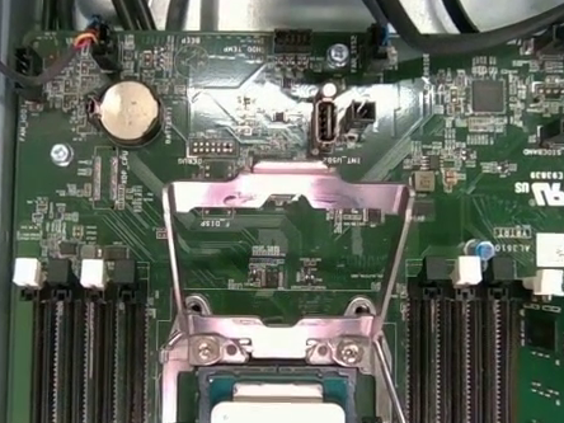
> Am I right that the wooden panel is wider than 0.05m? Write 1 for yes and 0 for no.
This image doesn't seem to have a wooden panel in it.
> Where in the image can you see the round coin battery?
<130, 116>
